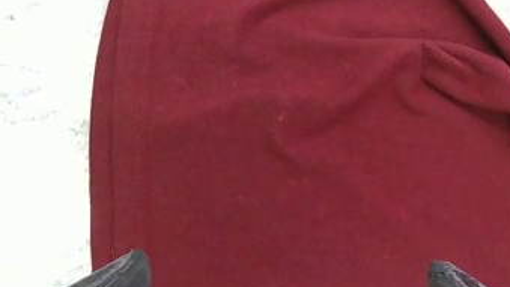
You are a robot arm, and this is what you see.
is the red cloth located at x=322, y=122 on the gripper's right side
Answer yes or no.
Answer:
Yes
